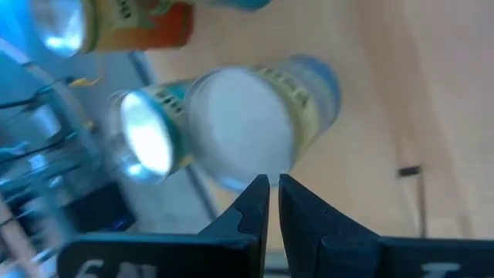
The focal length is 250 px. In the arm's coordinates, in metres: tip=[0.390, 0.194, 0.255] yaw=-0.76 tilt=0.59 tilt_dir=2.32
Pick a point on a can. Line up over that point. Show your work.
Can: at (82, 26)
Going straight down, the gripper lands at: (290, 170)
Gap right in the picture ≈ -0.142 m
Gap up in the picture ≈ 0.074 m
Picture right, in the arm's axes = (cos(yaw), sin(yaw)) = (cos(-0.76), sin(-0.76)) = (0.725, -0.689)
Picture up, in the arm's axes = (-sin(yaw), cos(yaw)) = (0.689, 0.725)
Move = gap right × picture right + gap up × picture up = -0.142 × (0.725, -0.689) + 0.074 × (0.689, 0.725) = (-0.052, 0.151) m
Goal = tip + move = (0.390, 0.194) + (-0.052, 0.151) = (0.338, 0.345) m
Distance to move = √((-0.052)² + 0.151²) = 0.160 m
Lined up before moving (within 0.02 m)? 0.160 ≥ 0.02, so no
